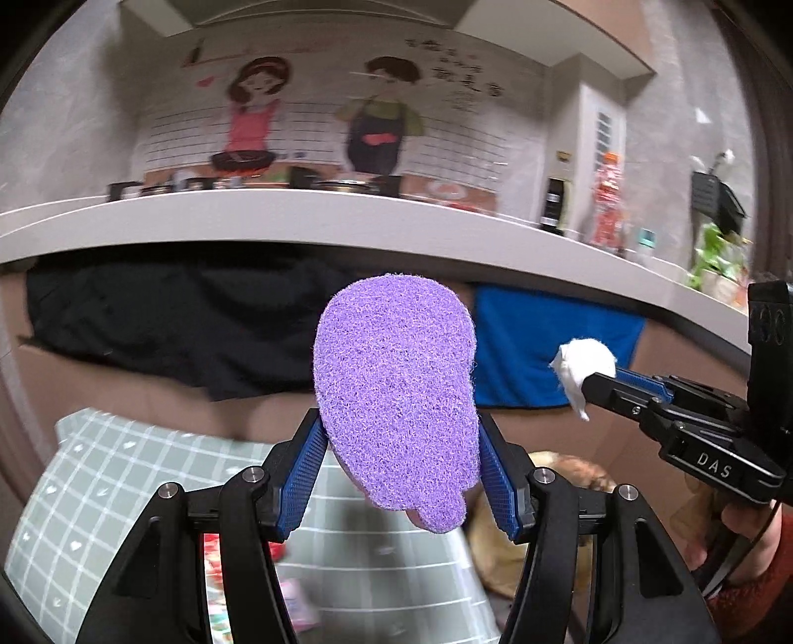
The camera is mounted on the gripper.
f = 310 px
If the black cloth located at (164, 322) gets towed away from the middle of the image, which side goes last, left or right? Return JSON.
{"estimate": "right"}

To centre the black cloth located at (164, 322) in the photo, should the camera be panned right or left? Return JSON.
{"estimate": "left"}

